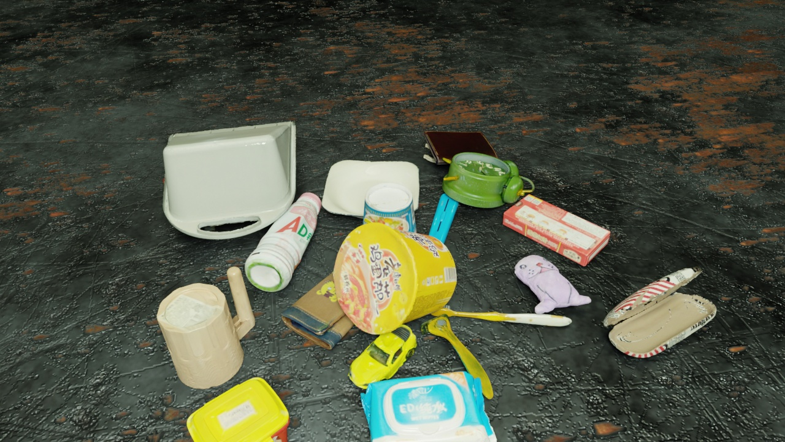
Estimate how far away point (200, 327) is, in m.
0.661
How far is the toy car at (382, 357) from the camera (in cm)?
70.7
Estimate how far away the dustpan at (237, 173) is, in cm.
91.9
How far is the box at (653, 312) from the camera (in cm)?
73.5
